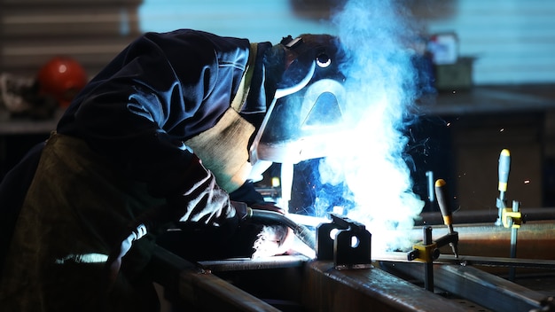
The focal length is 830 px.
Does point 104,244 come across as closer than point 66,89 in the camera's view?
Yes

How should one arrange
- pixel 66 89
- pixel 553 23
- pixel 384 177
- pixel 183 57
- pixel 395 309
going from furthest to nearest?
pixel 553 23 → pixel 66 89 → pixel 384 177 → pixel 183 57 → pixel 395 309

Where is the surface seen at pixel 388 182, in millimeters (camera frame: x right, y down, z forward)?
(401, 94, 3004)

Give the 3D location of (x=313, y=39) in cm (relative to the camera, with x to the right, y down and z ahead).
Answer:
(12, -39, 279)

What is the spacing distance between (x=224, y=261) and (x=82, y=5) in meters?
5.59

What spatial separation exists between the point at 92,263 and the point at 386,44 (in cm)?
127

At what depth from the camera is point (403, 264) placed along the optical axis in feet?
8.77

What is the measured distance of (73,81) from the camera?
705cm

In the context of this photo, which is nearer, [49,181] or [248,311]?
[248,311]

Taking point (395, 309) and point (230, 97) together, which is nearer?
point (395, 309)

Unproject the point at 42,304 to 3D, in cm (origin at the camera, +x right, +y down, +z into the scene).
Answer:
(-70, 45, 250)

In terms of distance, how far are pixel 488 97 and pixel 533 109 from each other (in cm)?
62

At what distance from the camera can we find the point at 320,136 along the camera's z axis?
2.84m

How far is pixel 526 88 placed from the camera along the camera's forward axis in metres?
8.41

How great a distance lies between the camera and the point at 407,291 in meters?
2.04

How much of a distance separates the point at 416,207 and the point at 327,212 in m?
0.33

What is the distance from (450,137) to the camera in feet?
22.1

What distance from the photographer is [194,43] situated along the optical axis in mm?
2543

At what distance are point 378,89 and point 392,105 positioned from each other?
88mm

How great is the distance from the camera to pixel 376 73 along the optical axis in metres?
2.94

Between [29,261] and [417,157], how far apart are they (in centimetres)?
142

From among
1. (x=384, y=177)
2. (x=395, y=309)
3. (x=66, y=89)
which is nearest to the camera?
(x=395, y=309)

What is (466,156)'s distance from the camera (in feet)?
22.1
